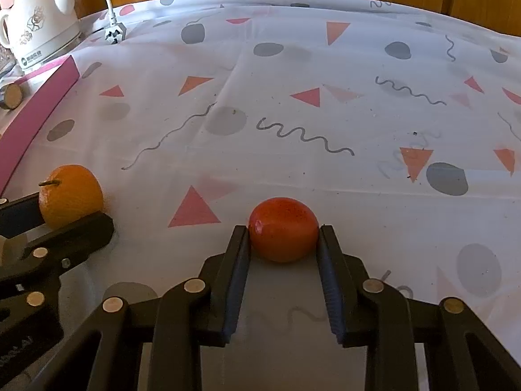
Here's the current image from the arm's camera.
Operator: After the orange near (71, 194) and the small red tomato near (282, 224) trade places, the small red tomato near (282, 224) ends up on which side of where it started in the image, right or left?
Robot: left
Operator: To slide the small red tomato near (282, 224) away from the orange near (71, 194), which way should I push it, left or right, from the camera's view?
Robot: right
